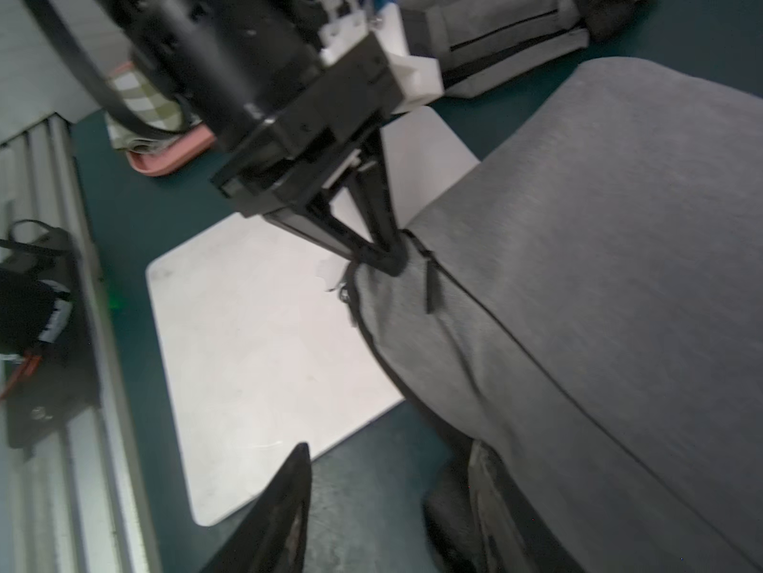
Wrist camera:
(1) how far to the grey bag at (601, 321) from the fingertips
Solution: 17 centimeters.
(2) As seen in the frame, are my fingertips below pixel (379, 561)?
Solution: No.
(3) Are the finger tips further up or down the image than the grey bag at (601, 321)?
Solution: Down.
